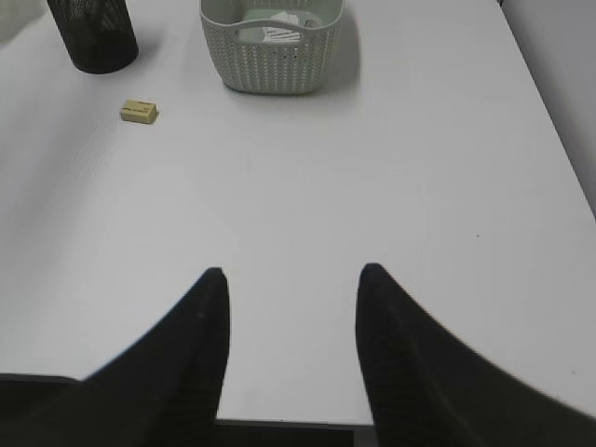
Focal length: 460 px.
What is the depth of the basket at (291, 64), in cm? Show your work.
Real size ~ 13.3 cm
Edge pixels: (209, 47), (335, 47)
Size in pixels = 335 - 209 = 126 px
Distance = focal length * real size / size in pixels = 460 * 13.3 / 126 = 48.6 cm
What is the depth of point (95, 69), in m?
0.533
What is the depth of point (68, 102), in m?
0.506
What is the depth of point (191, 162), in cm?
45.8
